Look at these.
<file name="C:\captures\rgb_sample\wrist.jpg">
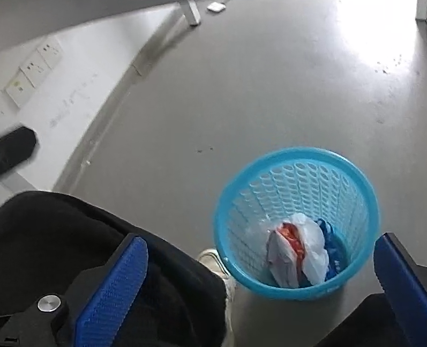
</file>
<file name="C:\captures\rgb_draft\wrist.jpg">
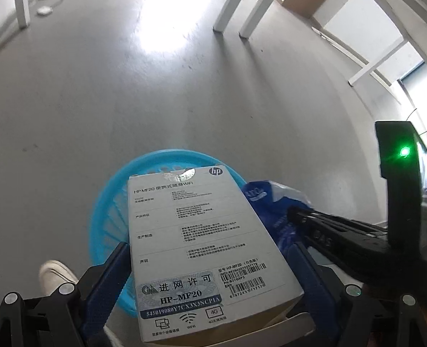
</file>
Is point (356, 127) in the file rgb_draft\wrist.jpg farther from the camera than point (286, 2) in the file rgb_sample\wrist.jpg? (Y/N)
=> N
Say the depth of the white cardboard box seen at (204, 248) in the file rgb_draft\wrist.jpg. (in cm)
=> approximately 11.0 centimetres
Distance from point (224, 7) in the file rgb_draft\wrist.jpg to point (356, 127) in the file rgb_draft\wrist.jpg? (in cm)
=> approximately 104.0 centimetres
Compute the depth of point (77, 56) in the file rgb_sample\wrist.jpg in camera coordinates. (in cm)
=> approximately 104.0 centimetres
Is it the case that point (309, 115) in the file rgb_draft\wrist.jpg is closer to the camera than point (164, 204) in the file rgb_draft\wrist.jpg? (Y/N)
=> N
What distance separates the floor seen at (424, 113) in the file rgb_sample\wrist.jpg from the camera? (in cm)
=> approximately 80.6 centimetres
